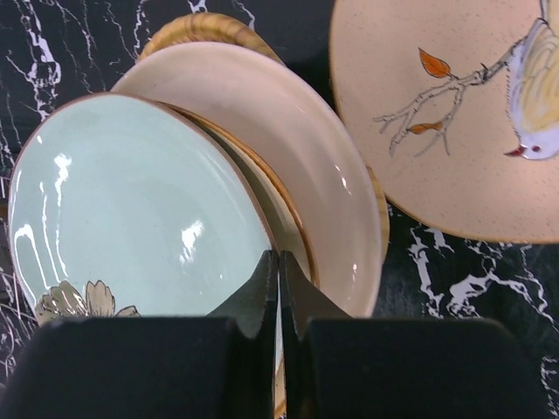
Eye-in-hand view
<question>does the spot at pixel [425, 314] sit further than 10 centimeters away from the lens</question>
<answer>Yes.</answer>
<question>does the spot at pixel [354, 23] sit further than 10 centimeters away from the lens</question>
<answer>Yes.</answer>
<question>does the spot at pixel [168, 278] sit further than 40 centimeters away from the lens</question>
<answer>No.</answer>
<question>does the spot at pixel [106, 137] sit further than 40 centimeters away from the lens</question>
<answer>No.</answer>
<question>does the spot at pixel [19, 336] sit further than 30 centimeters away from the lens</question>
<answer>Yes.</answer>
